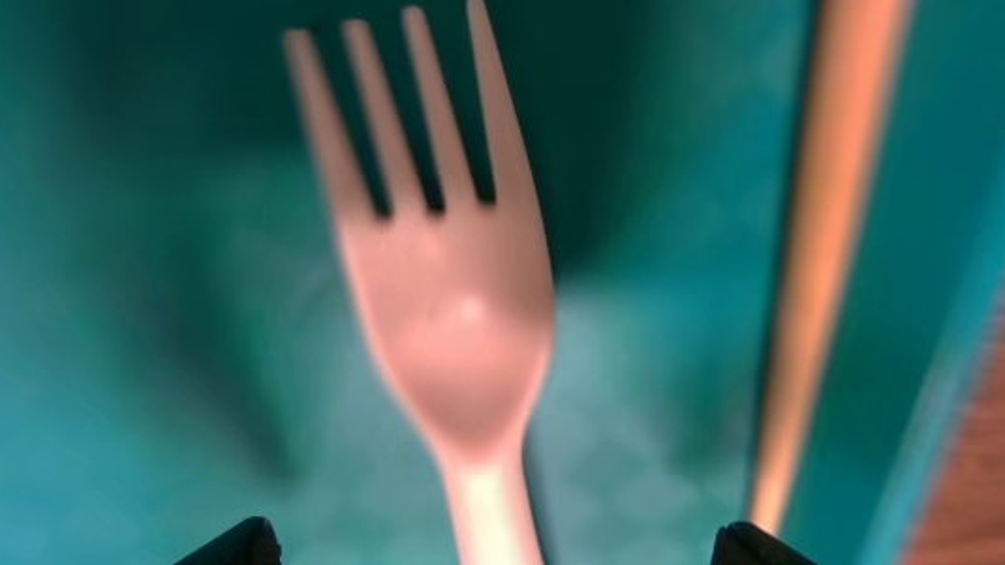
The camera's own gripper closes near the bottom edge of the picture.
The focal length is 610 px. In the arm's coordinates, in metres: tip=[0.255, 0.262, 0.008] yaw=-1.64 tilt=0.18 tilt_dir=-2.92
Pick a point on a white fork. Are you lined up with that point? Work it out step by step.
White fork: pixel (449, 274)
Where the gripper would land: (492, 496)
Offset right in the image ≈ -0.006 m
Offset up in the image ≈ 0.043 m
Image right, in the arm's axes = (cos(yaw), sin(yaw)) = (cos(-1.64), sin(-1.64)) = (-0.069, -0.998)
Image up, in the arm's axes = (-sin(yaw), cos(yaw)) = (0.998, -0.069)
Move = offset right · image right + offset up · image up = -0.006 · (-0.069, -0.998) + 0.043 · (0.998, -0.069) = (0.043, 0.003) m
New position = tip + move = (0.255, 0.262) + (0.043, 0.003) = (0.298, 0.265) m
Length of the move = √(0.043² + 0.003²) = 0.043 m
Lined up (within 0.02 m)? 0.043 ≥ 0.02, so no
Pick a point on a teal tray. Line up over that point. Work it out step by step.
Teal tray: pixel (145, 400)
Where the gripper would land: (492, 496)
Offset right in the image ≈ -0.054 m
Offset up in the image ≈ 0.020 m
Image right, in the arm's axes = (cos(yaw), sin(yaw)) = (cos(-1.64), sin(-1.64)) = (-0.069, -0.998)
Image up, in the arm's axes = (-sin(yaw), cos(yaw)) = (0.998, -0.069)
Move = offset right · image right + offset up · image up = -0.054 · (-0.069, -0.998) + 0.020 · (0.998, -0.069) = (0.024, 0.053) m
New position = tip + move = (0.255, 0.262) + (0.024, 0.053) = (0.279, 0.315) m
Length of the move = √(0.024² + 0.053²) = 0.058 m
Lined up before the move (within 0.02 m)? 0.058 ≥ 0.02, so no
